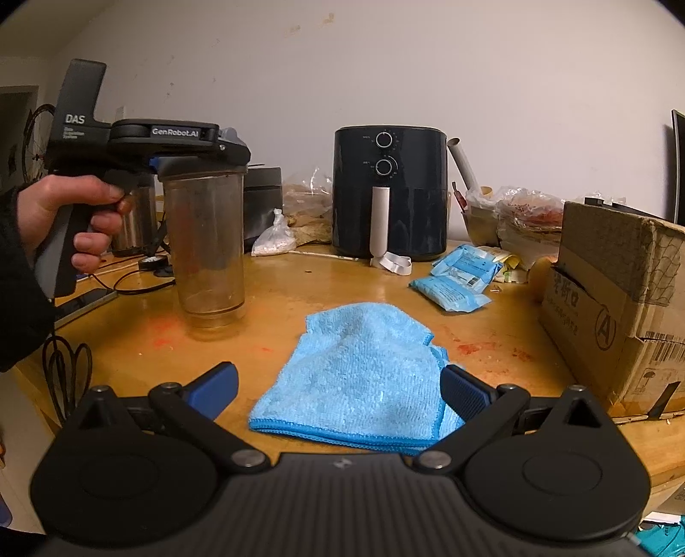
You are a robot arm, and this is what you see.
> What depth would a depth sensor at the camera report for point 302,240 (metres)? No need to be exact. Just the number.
0.81
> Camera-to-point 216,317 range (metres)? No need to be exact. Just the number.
0.30
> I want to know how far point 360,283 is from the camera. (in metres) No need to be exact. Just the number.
0.53
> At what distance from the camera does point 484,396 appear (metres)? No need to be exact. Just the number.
0.09
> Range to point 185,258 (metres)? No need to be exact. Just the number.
0.28
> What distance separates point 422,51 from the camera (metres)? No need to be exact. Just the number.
0.84
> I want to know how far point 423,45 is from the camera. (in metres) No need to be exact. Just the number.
0.83
